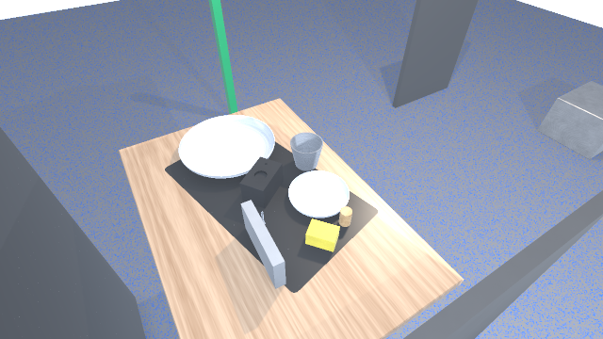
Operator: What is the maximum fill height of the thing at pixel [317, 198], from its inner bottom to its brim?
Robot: 17 mm.
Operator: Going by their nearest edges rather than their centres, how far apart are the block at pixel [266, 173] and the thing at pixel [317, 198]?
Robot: 32 mm.
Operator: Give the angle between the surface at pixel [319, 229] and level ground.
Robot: 0°.
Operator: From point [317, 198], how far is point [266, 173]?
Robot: 145 mm.
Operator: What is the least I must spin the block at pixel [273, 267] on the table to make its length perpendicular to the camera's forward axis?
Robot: 62°.
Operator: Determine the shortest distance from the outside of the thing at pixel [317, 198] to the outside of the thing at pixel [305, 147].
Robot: 19 mm.
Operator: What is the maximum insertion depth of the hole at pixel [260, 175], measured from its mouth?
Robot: 7 mm.
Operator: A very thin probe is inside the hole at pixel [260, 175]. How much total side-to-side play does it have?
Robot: 32 mm.
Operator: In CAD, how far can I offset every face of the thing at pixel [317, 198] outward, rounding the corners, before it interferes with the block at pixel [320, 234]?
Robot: 22 mm.
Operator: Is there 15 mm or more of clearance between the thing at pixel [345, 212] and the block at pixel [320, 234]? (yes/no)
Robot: Yes.
